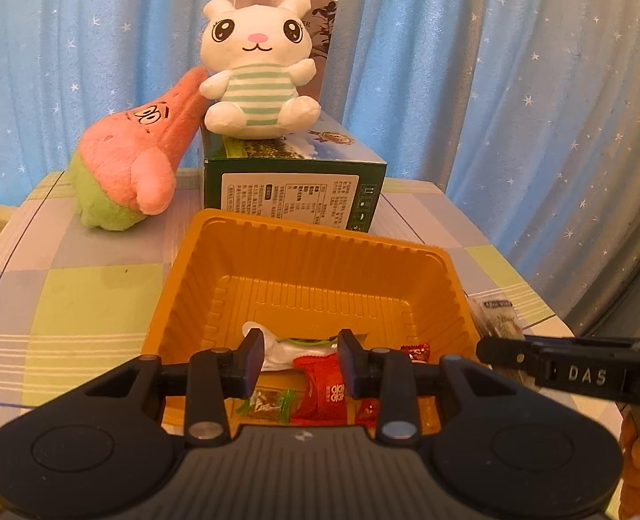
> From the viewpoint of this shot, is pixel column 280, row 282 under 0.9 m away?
Yes.
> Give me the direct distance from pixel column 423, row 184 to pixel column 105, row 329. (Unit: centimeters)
The distance is about 63.2 cm.
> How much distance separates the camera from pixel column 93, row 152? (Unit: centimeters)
Its depth is about 30.7 cm.
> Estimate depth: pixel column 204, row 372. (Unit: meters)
Depth: 0.082 m.
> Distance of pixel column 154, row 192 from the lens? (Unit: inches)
Maybe 12.4 in.
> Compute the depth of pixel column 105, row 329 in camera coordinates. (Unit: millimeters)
That's 263 mm.
